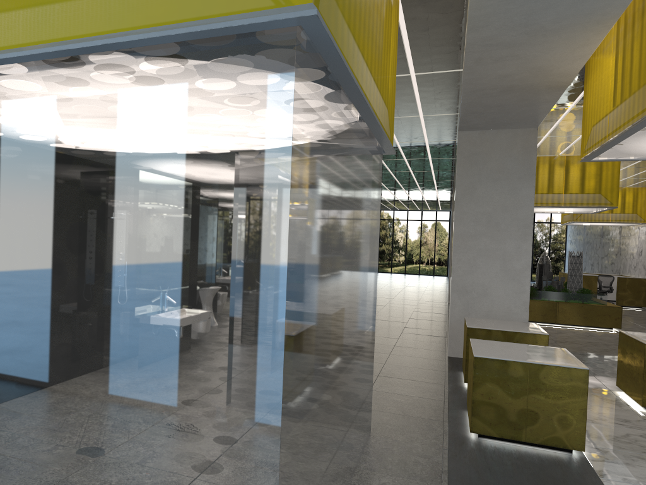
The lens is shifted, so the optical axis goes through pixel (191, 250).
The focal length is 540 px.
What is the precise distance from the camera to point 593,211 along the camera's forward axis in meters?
19.8

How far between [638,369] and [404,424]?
470 centimetres

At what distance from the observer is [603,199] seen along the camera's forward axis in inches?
708

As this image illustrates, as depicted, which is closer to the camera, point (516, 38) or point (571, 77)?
point (516, 38)

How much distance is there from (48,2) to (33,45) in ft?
1.03

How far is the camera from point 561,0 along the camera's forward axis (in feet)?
19.4

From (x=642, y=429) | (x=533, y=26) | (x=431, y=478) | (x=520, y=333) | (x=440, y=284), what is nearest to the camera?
(x=431, y=478)

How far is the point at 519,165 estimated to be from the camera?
40.2 feet

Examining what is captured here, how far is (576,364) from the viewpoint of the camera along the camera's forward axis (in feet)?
22.9

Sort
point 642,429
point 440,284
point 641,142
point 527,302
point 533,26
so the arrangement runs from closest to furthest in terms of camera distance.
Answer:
1. point 533,26
2. point 641,142
3. point 642,429
4. point 527,302
5. point 440,284

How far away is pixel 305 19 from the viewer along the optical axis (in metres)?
3.06

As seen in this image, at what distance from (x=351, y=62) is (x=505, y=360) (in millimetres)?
5022

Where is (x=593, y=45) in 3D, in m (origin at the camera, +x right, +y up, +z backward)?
(5.35, 2.73, -7.17)

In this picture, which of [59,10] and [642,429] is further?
[642,429]

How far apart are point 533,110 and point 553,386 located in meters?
6.19

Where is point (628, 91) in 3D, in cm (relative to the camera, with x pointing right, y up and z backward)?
(545, 198, -672)

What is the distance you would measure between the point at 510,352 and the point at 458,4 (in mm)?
4857

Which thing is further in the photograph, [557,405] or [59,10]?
[557,405]

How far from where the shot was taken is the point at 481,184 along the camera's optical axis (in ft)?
41.3

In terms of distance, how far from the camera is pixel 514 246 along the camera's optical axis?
1230cm

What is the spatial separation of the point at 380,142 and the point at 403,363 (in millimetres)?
6945

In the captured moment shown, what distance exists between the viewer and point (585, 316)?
60.6 ft

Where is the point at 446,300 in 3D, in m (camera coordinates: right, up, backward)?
(12.57, -2.45, -26.64)
